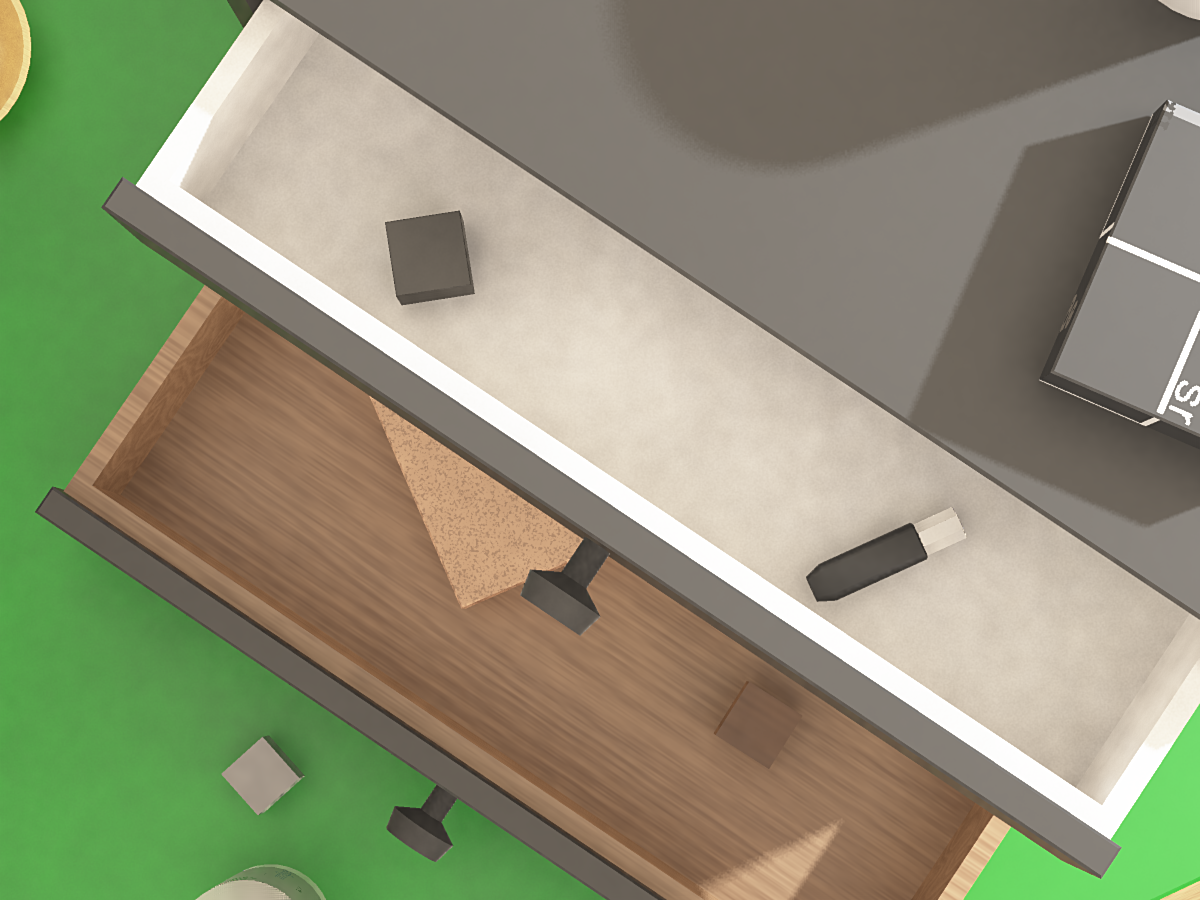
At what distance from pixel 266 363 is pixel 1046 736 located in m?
0.38

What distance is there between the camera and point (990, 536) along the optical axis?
1005 mm

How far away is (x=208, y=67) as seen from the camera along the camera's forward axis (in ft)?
4.04

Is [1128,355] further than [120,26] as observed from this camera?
No

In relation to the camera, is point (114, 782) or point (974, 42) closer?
point (974, 42)

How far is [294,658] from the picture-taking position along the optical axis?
1.12 meters

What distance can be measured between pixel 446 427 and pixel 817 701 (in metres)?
0.32

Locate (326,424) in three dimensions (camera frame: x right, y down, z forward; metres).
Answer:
(-0.113, -0.011, 1.206)

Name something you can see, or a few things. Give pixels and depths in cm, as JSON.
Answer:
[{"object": "plug", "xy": [884, 556], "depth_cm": 99.3}, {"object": "block", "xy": [263, 774], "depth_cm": 119.0}]

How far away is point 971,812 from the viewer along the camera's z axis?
1187 mm

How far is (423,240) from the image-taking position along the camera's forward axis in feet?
3.24

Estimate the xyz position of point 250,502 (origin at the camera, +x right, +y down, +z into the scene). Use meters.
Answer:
(-0.144, 0.022, 1.204)

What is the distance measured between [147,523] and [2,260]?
15.9cm

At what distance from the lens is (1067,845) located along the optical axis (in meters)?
0.92

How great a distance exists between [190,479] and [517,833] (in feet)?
0.70

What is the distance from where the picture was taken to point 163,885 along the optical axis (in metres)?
1.21

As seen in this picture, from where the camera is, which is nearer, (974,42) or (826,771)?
(974,42)

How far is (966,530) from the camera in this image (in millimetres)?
1005
